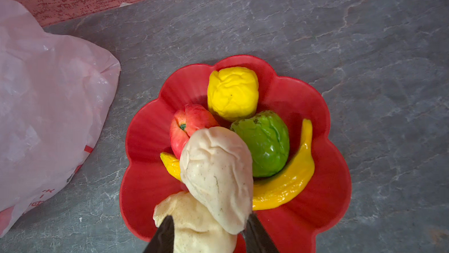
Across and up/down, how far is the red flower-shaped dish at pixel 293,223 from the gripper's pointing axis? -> right by 3.5 inches, then down by 3.5 inches
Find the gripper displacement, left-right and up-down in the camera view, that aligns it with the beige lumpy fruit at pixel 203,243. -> left by 0.1 inches, then down by 3.1 inches
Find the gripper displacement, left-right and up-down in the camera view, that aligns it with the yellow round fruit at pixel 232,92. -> right by 1.2 inches, then up by 0.5 inches
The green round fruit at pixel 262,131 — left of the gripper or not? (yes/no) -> no
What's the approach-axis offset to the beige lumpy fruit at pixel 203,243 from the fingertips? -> 1.6 inches
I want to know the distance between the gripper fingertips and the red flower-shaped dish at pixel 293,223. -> 5.6 inches
